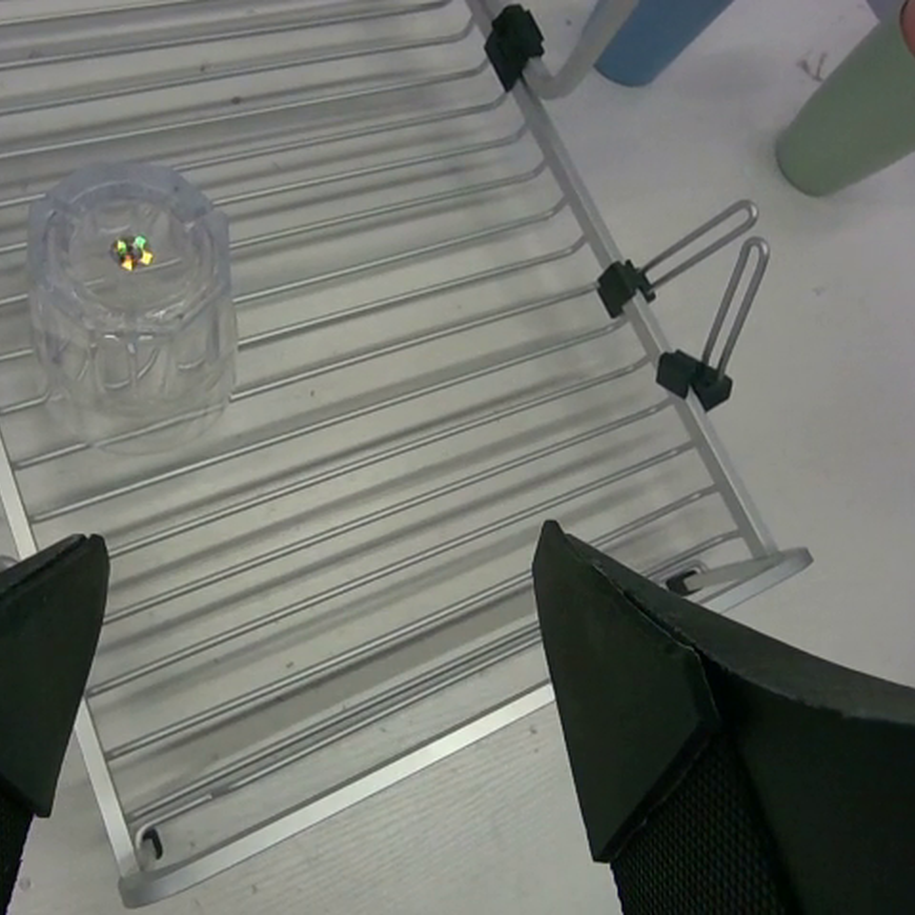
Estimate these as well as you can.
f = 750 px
Q1. fingers to the silver dish rack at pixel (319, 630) how far
A1. 21.1 cm.

